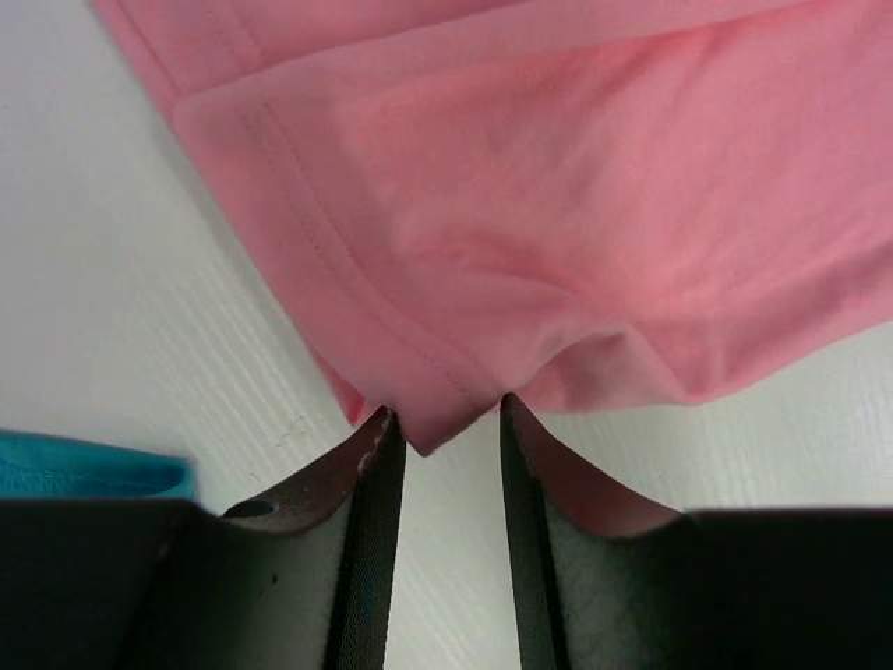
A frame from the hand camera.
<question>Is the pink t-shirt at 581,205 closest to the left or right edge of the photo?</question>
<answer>right</answer>
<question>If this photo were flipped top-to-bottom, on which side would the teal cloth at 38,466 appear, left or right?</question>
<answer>left</answer>
